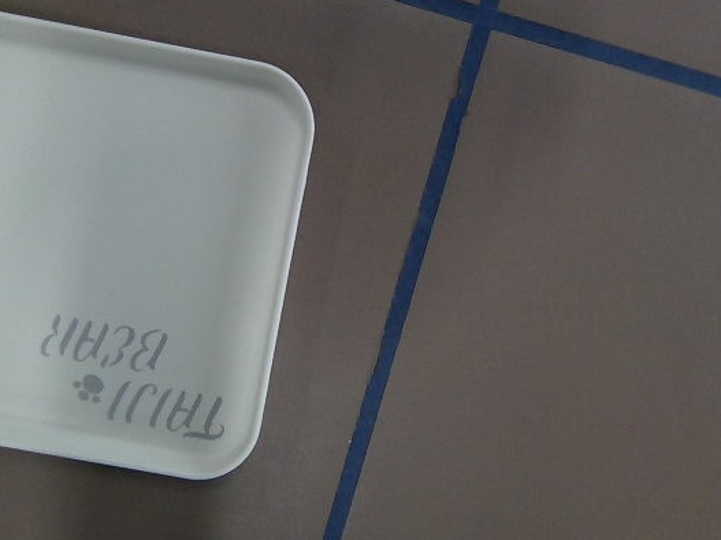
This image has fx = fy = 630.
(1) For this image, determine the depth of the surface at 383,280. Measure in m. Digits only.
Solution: 0.347
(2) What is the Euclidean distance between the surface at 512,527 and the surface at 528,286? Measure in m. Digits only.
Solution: 0.138
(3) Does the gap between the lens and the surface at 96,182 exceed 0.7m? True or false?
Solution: false
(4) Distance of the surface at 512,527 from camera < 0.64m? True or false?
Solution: true
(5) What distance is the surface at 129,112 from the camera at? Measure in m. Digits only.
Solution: 0.326
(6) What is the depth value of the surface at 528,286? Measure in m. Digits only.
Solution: 0.353
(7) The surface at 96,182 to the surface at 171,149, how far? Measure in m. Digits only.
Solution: 0.044
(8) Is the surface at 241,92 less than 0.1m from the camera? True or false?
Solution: false
